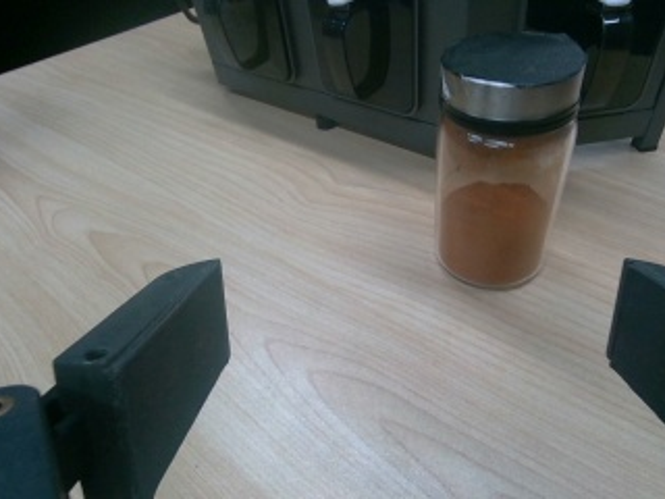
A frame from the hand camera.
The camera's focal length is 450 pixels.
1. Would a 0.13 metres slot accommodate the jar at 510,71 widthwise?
yes
